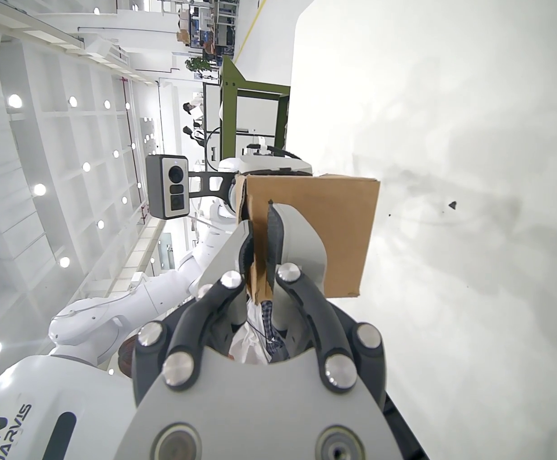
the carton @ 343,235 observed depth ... 14.2 centimeters
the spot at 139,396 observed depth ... 5.3 centimeters
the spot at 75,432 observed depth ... 24.1 centimeters
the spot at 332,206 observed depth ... 13.4 centimeters
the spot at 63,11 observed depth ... 292.1 centimeters
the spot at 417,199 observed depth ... 24.3 centimeters
